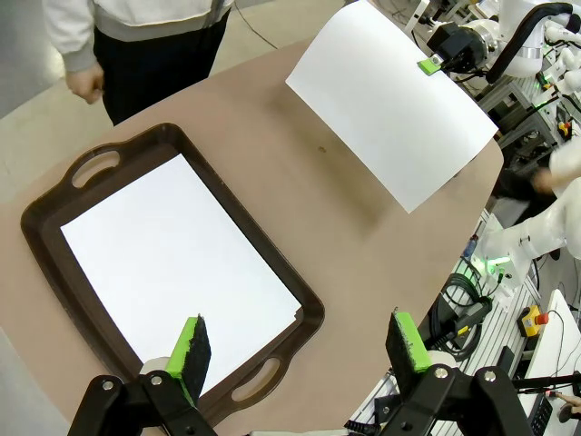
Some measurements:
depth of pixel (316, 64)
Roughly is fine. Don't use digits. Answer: Eighteen inches
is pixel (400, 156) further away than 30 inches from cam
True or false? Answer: False
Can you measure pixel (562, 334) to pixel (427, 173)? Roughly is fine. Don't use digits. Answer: Forty-three inches
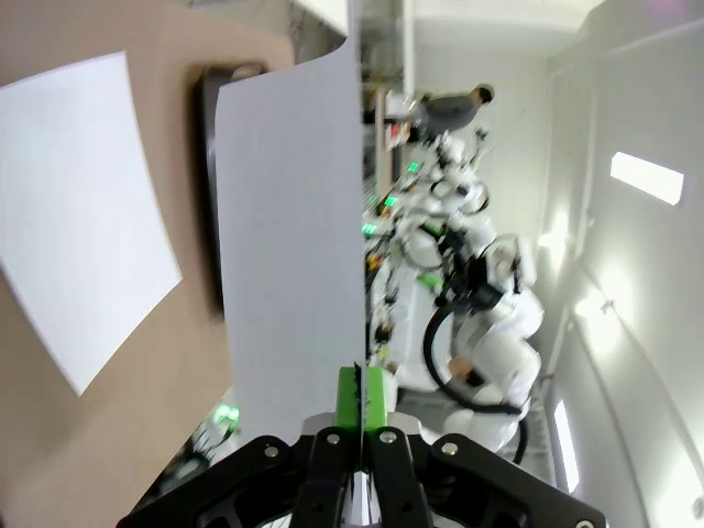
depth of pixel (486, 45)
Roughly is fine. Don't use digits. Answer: One hundred seventy-two inches
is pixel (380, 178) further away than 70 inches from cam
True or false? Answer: True
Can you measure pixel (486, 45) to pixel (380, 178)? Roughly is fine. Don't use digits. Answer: One hundred forty-five inches
